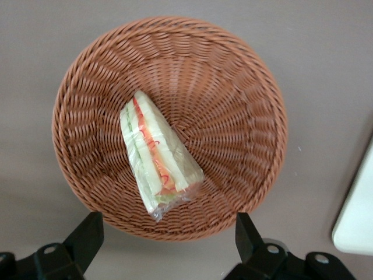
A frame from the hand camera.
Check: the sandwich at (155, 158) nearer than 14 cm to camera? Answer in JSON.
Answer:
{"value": false}
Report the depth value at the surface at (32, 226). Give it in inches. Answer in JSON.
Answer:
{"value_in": 15.1}
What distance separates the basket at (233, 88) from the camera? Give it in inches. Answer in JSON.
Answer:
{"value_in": 12.0}
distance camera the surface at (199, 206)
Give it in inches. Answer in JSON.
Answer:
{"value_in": 13.7}
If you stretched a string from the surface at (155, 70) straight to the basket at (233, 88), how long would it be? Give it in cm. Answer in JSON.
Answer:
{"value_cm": 10.6}
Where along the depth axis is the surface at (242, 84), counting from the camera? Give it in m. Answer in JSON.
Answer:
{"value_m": 0.289}
